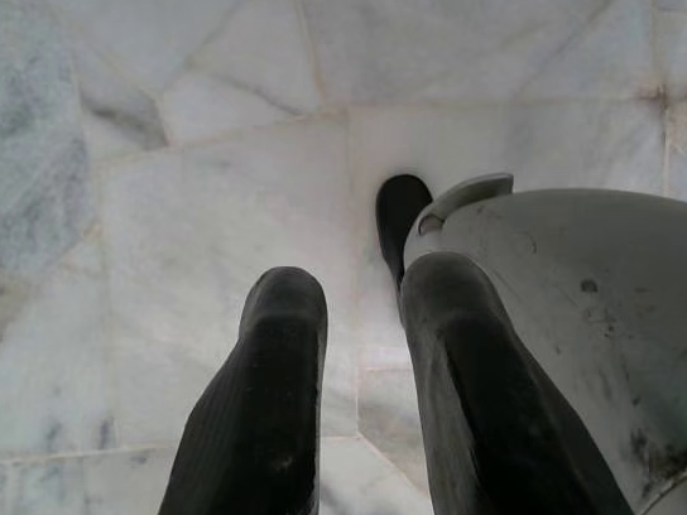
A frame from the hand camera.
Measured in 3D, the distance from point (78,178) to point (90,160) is 0.03 metres.
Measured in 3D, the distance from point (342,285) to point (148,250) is 0.25 metres.
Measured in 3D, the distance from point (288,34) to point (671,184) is 0.49 metres.
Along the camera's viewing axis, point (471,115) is 0.61 metres out.
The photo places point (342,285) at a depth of 0.64 metres.
